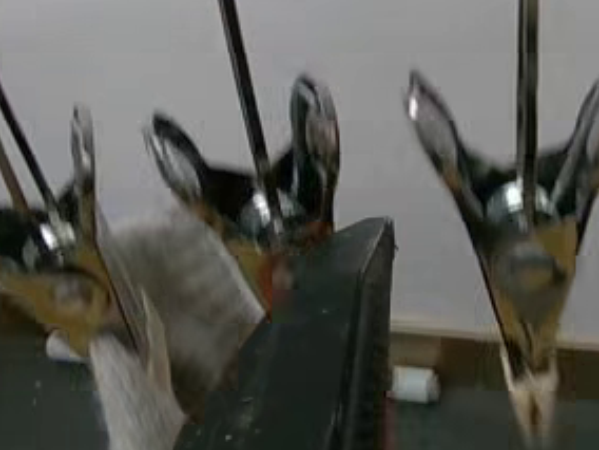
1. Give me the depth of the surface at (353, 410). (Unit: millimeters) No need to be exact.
around 71 mm
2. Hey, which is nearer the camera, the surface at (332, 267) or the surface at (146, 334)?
the surface at (332, 267)
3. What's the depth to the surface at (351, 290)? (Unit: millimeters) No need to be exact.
around 81 mm
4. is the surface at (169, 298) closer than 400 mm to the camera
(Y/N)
Y
